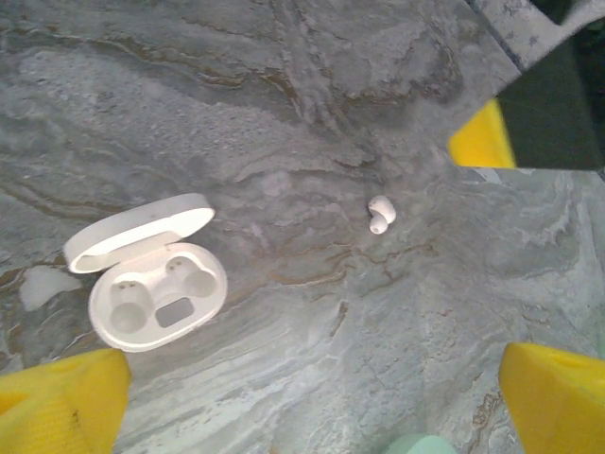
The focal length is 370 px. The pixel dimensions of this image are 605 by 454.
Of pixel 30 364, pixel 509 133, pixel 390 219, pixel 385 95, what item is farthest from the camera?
pixel 385 95

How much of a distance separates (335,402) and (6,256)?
17.1 cm

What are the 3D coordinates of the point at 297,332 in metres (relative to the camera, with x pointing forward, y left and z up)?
(0.206, 0.005, -0.058)

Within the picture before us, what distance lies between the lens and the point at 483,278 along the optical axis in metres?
0.296

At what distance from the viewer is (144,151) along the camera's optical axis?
205 millimetres

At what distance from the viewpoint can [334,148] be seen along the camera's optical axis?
0.904 feet

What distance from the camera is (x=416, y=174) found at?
30.8cm

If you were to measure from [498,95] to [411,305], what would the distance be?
141 mm

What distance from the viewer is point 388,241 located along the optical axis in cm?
26.4

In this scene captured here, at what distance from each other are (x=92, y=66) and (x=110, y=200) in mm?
85

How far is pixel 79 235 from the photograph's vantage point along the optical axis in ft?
0.428

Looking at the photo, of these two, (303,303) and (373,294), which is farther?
(373,294)

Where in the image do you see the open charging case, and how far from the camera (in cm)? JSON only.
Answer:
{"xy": [156, 293], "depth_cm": 16.3}

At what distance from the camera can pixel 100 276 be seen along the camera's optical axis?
17.1cm

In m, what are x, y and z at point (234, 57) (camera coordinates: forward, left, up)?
(0.265, 0.052, 0.122)

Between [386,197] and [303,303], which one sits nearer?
[303,303]

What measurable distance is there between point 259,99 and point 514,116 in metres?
0.162

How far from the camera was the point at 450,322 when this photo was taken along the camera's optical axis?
0.262 metres
